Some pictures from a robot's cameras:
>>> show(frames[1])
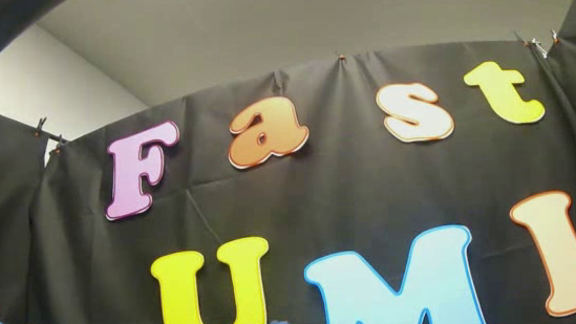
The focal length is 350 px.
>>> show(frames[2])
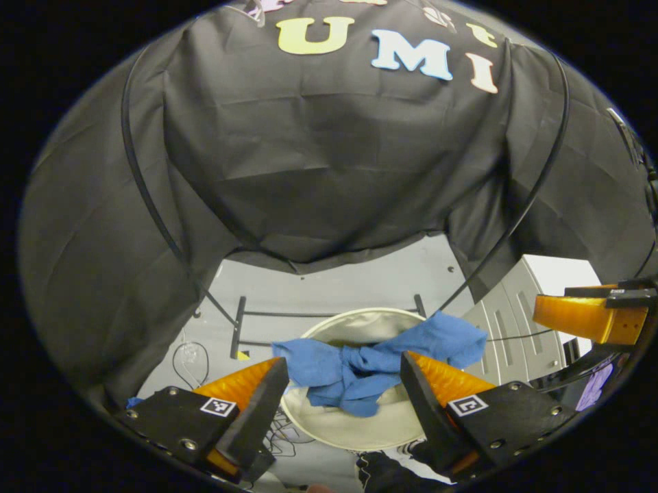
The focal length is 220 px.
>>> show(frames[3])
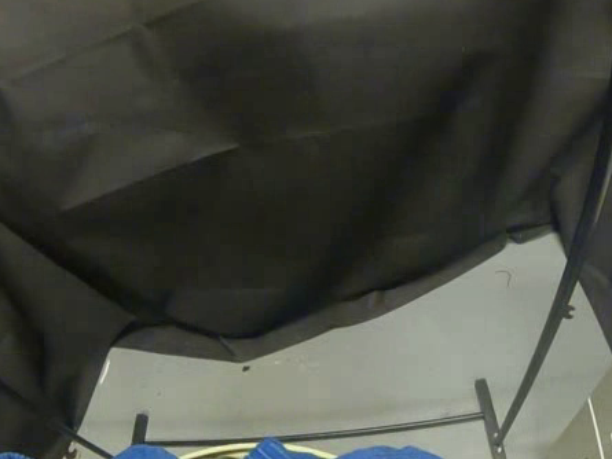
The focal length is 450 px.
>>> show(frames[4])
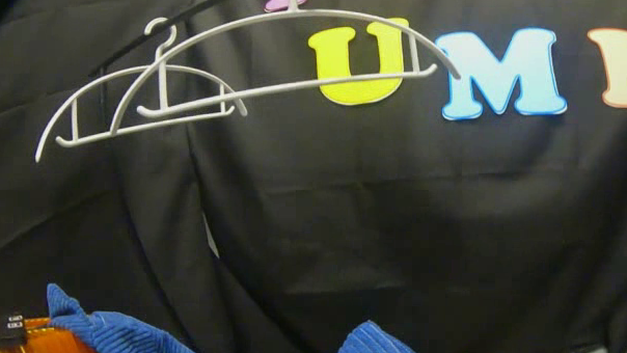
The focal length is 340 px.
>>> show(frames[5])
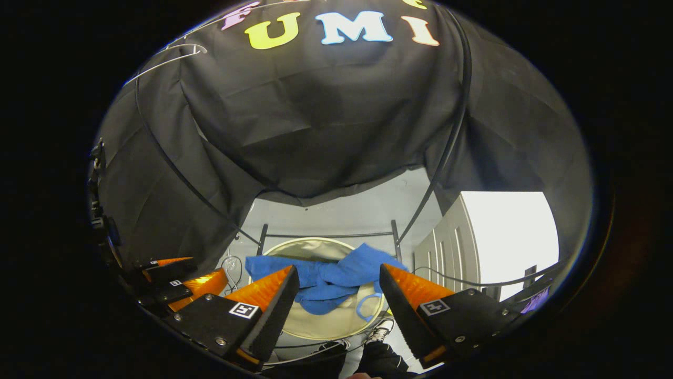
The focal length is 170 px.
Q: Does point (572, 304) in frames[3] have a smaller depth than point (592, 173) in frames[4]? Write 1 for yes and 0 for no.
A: 0
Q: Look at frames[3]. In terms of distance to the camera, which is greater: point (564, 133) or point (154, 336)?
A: point (154, 336)
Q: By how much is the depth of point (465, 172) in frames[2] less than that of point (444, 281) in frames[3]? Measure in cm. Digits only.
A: 28.1
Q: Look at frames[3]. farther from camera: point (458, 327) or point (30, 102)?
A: point (458, 327)
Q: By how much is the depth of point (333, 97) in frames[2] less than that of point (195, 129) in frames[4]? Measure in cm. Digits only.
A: 45.8
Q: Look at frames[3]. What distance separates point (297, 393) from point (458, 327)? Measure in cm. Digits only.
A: 48.8
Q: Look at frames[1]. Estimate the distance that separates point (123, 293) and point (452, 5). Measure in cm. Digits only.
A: 269.0
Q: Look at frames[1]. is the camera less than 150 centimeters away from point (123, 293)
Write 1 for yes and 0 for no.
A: 1
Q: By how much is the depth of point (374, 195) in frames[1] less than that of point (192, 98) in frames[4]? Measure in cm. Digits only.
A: 43.7
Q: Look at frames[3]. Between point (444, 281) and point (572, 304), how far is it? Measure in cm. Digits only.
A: 37.1
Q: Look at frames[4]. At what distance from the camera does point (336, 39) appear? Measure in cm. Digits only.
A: 99.4
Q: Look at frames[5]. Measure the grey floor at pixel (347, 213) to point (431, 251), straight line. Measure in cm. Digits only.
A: 70.9
